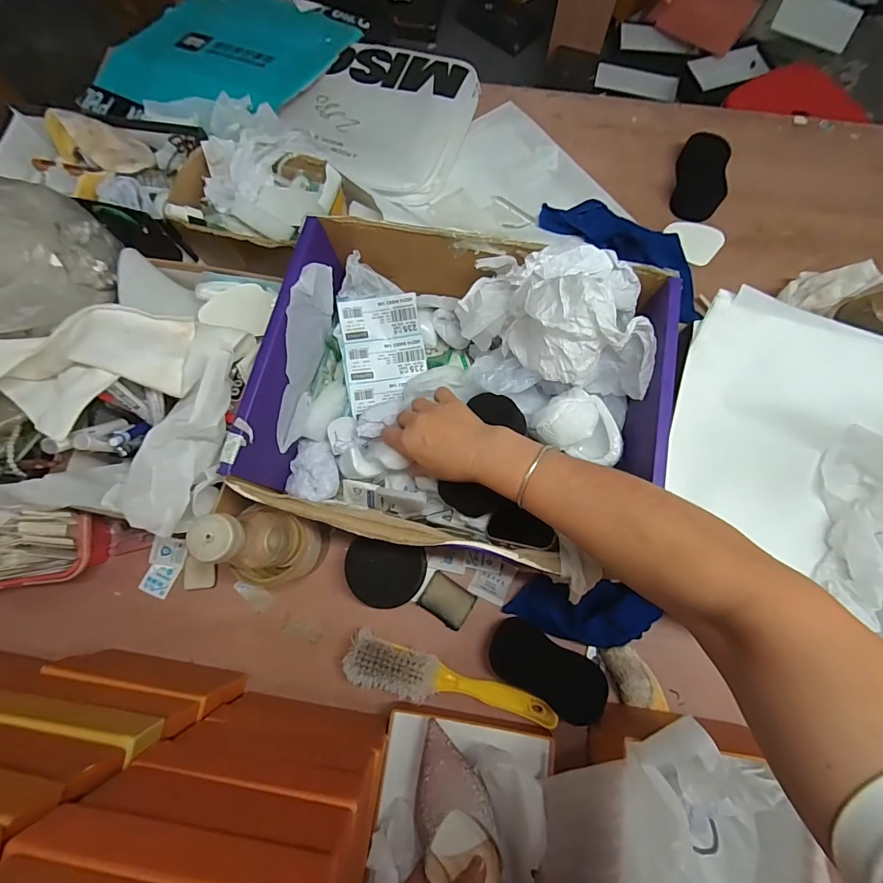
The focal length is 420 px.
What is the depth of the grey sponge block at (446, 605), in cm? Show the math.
Edge pixels: (424, 586), (468, 618)
True span across the view ≈ 6.4 cm
Span in the image = √((468 − 424)² + (618 − 586)²) = 54 px
Depth = focal length × true span ÷ span in the image = 420 × 6.4 ÷ 54 = 49.8 cm
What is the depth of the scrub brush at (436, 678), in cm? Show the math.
Edge pixels: (346, 653), (552, 731)
True span across the view ≈ 24.1 cm
Span in the image = √((552 − 346)² + (731 − 653)²) = 220 px
Depth = focal length × true span ÷ span in the image = 420 × 24.1 ÷ 220 = 46.0 cm
